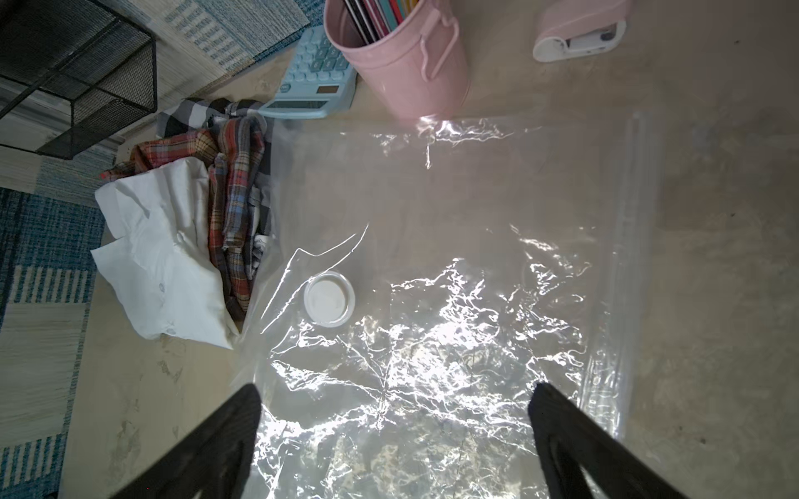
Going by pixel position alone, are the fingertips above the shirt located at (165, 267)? No
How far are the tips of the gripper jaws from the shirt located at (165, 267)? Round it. About 38 centimeters
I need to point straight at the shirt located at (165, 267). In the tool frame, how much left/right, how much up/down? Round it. 29 centimeters to the left, then 9 centimeters down
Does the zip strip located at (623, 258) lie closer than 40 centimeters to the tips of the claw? Yes
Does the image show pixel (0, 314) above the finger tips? Yes
